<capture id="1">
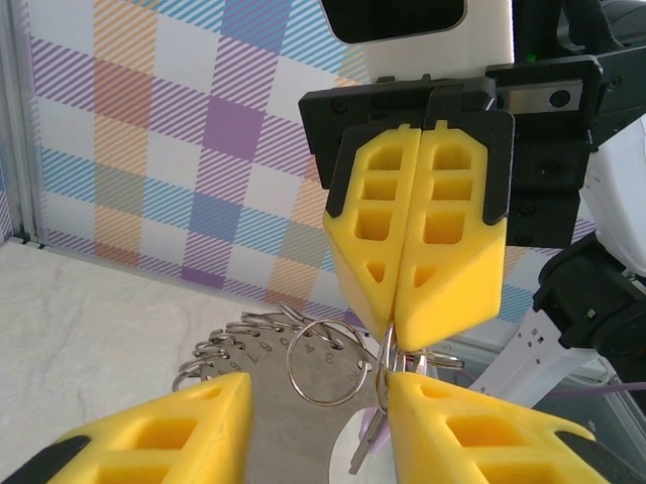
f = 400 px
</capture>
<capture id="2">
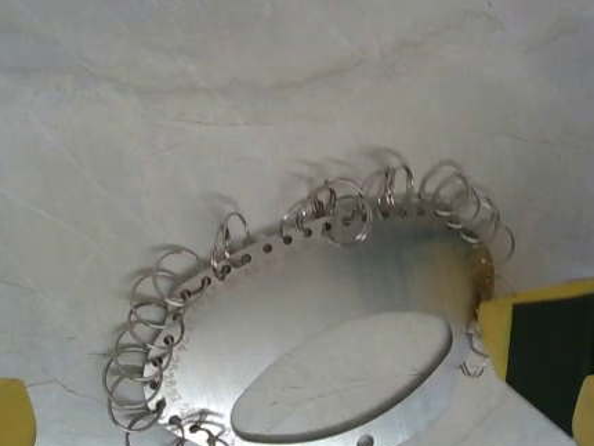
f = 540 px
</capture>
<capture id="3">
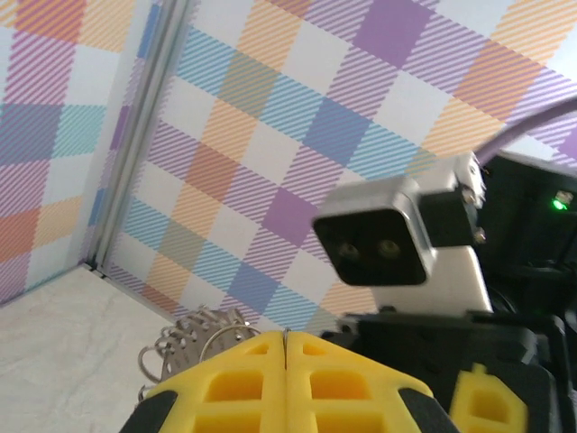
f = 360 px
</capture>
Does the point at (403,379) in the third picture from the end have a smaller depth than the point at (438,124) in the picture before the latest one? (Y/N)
Y.
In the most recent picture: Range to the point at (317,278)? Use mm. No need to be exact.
Around 687mm.
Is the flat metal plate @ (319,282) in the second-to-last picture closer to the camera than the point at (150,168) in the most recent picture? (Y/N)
Y.
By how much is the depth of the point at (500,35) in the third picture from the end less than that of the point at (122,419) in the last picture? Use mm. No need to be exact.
381mm.
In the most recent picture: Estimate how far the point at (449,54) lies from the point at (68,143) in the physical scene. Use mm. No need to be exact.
Around 603mm.
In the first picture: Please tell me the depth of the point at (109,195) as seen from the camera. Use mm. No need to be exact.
Around 716mm.
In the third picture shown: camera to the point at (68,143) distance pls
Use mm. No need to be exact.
Around 554mm.
